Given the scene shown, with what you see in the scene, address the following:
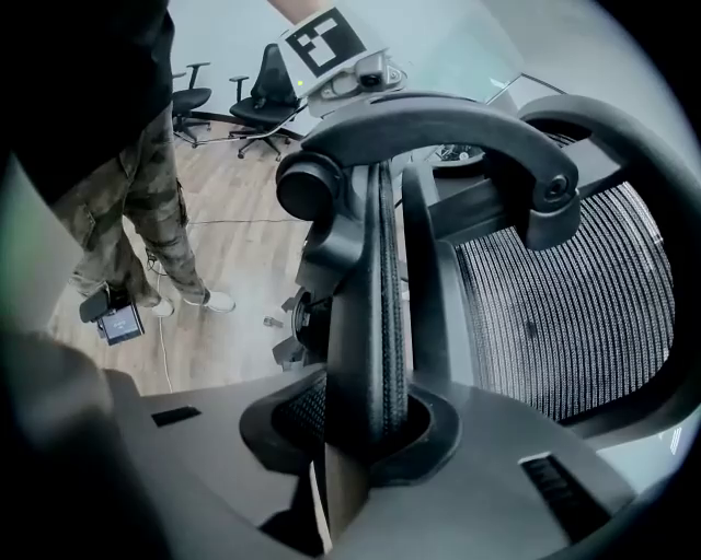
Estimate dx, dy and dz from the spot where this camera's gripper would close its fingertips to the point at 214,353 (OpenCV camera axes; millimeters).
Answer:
(-727, 346, 579)

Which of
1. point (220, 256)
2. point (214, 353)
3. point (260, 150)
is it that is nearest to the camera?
point (214, 353)

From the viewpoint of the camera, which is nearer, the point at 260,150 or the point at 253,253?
the point at 253,253

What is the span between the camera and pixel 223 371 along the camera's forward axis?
2.225ft

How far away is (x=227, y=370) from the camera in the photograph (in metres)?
0.690

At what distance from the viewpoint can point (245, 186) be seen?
3.611 feet

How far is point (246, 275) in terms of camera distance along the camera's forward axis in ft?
3.021

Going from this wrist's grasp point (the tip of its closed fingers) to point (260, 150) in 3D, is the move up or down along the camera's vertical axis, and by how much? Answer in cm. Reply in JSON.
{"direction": "up", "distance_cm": 136.0}

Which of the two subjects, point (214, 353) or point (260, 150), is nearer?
point (214, 353)

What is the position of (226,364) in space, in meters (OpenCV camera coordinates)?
(-0.670, 0.458, 0.698)

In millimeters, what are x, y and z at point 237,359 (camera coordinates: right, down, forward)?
(-621, 435, 739)

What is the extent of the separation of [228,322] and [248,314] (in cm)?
12.0

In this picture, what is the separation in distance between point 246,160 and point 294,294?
135.8 cm

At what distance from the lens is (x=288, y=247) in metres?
1.120

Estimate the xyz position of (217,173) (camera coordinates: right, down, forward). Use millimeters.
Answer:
(-1120, -885, 1009)

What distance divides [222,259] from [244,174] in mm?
831

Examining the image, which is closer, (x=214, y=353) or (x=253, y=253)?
(x=214, y=353)

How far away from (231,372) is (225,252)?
0.716 m

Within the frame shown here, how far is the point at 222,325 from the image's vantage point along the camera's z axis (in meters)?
0.761

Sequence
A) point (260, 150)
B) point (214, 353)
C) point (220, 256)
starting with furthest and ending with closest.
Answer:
point (260, 150), point (220, 256), point (214, 353)

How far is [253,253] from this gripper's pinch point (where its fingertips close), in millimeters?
1107

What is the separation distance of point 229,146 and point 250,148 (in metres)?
0.215

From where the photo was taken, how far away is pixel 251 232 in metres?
1.016

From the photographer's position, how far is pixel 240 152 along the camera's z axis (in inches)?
44.09

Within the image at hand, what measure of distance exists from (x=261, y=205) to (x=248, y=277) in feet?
1.963

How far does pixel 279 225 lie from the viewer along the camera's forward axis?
114.1 cm
